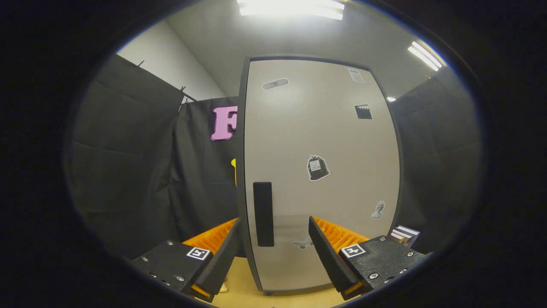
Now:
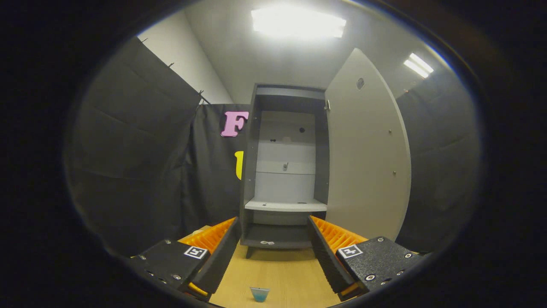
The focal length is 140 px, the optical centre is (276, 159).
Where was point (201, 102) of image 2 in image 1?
[184, 100]
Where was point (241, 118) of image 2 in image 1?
[234, 114]
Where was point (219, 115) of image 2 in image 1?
[206, 113]
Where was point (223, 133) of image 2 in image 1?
[213, 136]
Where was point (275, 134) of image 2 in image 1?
hidden
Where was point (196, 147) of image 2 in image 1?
[181, 156]
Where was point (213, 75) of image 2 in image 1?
[199, 68]
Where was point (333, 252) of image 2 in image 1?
on the gripper
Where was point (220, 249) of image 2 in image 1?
on the gripper
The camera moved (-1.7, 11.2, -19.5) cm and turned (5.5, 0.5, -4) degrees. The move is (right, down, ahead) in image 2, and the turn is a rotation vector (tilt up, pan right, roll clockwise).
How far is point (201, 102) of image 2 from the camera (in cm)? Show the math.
Same point in image 1: (184, 100)
Lens distortion: too large to triangulate
Depth ≈ 126.6 cm
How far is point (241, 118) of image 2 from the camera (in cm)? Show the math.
Same point in image 1: (234, 114)
Lens distortion: too large to triangulate
Depth ≈ 126.8 cm
